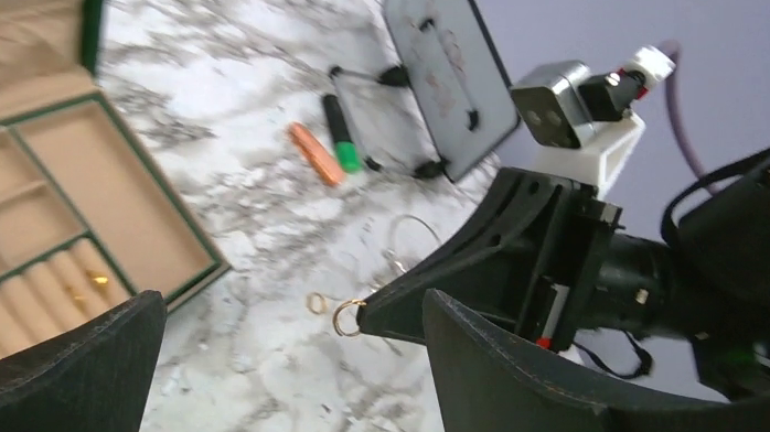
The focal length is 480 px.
Is the separation between the green marker @ (344,151) and the tool tip below 60 cm?
Answer:
yes
The box @ (20,220): how far in front of the fingers, along the direction the hand points?
Answer:
12.6 cm
How big is the sideways gap from the hand to the box @ (20,220), and which way?
Answer:
left: 18.2 cm
